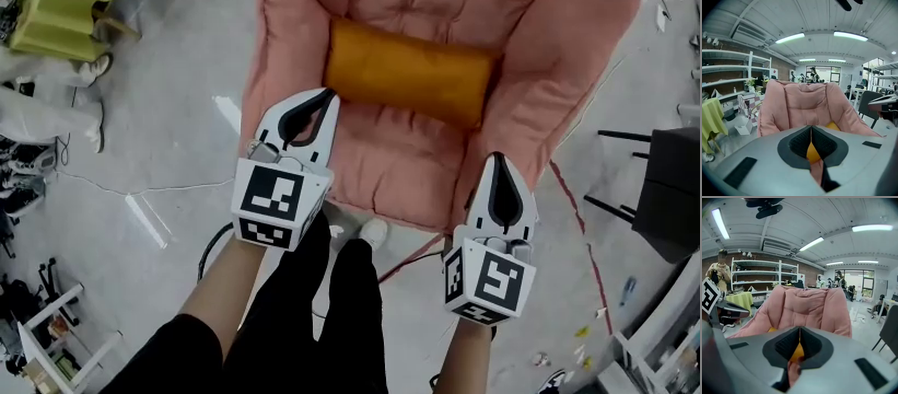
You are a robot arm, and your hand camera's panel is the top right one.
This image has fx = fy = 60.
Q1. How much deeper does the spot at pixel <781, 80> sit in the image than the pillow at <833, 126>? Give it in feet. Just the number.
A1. 12.2

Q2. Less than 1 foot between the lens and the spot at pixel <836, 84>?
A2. no

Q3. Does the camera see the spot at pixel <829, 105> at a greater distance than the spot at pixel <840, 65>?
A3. no

